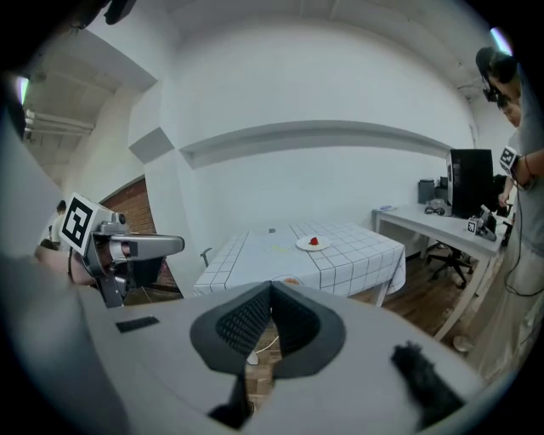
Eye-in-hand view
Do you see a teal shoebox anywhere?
Nope
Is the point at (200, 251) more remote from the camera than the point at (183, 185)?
Yep
